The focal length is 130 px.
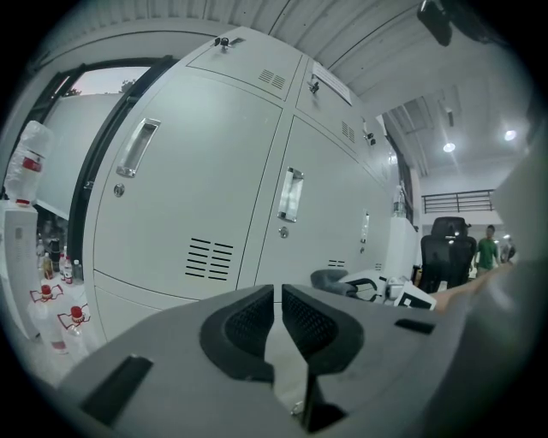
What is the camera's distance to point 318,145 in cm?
28.8

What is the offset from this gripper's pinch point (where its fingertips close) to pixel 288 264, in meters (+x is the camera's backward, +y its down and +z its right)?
(-0.134, 0.035, 0.019)

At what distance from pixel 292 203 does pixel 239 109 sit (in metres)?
0.219

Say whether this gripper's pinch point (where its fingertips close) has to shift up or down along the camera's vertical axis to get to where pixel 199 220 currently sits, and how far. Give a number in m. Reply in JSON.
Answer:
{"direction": "up", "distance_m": 0.052}

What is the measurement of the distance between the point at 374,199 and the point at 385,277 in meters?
0.326

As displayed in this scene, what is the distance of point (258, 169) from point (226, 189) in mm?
67

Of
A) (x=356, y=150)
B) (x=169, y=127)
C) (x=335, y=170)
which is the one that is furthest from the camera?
(x=356, y=150)

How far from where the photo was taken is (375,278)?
0.205 m

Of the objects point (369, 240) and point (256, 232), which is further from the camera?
point (369, 240)

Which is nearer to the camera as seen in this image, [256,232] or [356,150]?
[256,232]

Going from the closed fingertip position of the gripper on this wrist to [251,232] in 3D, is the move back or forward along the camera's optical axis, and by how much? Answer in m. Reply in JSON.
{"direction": "forward", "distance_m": 0.104}

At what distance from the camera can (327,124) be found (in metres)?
0.310

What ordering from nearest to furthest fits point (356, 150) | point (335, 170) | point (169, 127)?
point (169, 127) → point (335, 170) → point (356, 150)

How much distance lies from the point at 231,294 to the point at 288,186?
0.210 metres

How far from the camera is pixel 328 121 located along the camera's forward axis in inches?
12.32

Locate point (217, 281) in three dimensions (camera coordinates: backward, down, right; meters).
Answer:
(-0.187, 0.101, -0.094)

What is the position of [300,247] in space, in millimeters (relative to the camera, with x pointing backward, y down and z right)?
(-255, 57, 51)

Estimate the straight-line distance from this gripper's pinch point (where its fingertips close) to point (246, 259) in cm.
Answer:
11.5

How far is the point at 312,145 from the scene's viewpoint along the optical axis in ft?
0.916

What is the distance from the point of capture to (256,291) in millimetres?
91

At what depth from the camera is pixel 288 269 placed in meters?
0.242

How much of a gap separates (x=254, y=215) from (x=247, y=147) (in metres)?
0.124

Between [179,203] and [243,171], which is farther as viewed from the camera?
[243,171]

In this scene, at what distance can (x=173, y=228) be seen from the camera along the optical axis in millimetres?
162

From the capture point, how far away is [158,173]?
151 millimetres

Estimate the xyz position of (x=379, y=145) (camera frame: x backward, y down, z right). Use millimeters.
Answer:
(-490, -377, 526)

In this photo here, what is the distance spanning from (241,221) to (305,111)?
1.065 feet
